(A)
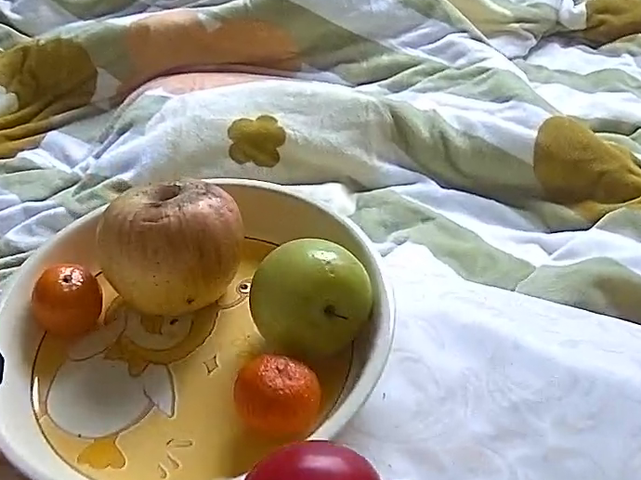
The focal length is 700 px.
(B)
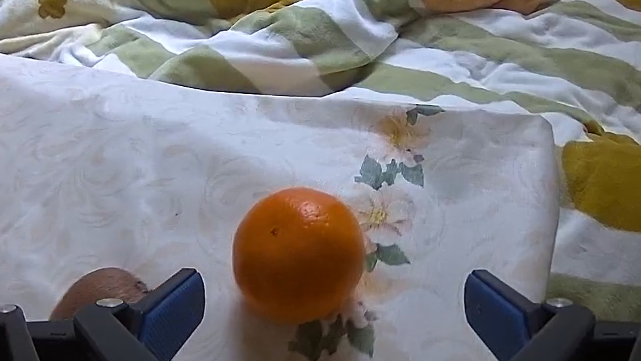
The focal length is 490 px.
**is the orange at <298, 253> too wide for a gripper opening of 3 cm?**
Yes

